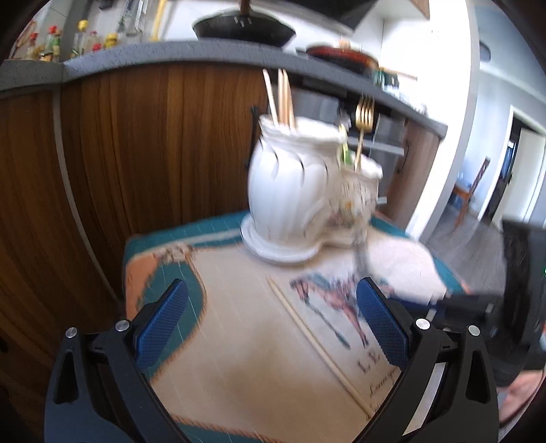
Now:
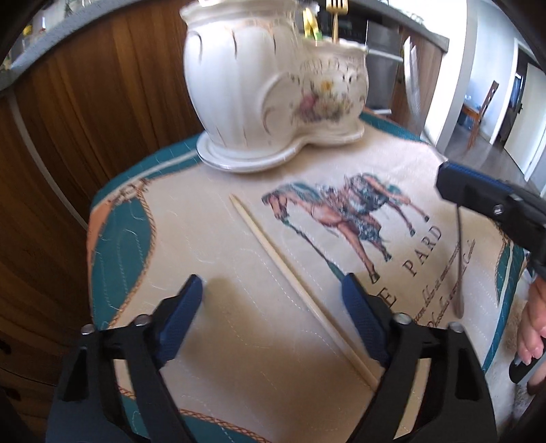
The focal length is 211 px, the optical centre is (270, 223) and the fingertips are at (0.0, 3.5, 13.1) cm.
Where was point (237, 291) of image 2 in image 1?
[273, 348]
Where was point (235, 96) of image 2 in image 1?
[292, 211]
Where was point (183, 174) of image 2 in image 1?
[226, 251]
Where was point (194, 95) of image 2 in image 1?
[256, 197]
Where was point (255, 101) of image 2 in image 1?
[303, 217]
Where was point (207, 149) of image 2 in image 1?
[249, 235]
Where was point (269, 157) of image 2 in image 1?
[297, 252]
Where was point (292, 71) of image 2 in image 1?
[331, 196]
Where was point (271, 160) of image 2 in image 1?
[300, 256]
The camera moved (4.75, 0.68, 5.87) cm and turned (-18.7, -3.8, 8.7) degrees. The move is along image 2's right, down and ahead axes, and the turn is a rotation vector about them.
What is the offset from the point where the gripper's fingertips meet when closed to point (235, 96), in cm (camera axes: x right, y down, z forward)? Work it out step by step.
Match in image 1: (292, 211)
Lens distortion: significant, but it mostly cancels in the depth
Corrected for the turn = (292, 211) rotated by (18.7, 3.8, -8.7) degrees = (301, 133)
Shift in x = 301 - 235 = 66 px
Pixels from centre = 301 - 270 = 31 px
Depth = (focal length * move right - pixels from centre * move ahead) / shift = (211 * 4.75 - 31 * 5.87) / 66 = (1002.25 - 181.97) / 66 = 820.28 / 66 = 12.4 cm
Right of the camera ≈ -2.4 cm
Down from the camera ≈ -8.8 cm
Offset = (right, down, depth) - fingertips = (-2.4, -8.8, 12.4) - (0.0, 3.5, 13.1) = (-2.4, -12.3, -0.7) cm
Would the fingertips close on that exact spot? no
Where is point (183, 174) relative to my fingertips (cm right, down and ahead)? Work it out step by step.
Match in image 1: (226, 251)
Lens distortion: too large to triangulate
Depth by eye ≈ 18.8 cm
Right of the camera ≈ -8.4 cm
Down from the camera ≈ -4.8 cm
Offset = (right, down, depth) - fingertips = (-8.4, -4.8, 18.8) - (0.0, 3.5, 13.1) = (-8.4, -8.3, 5.7) cm
Would the fingertips close on that exact spot? no
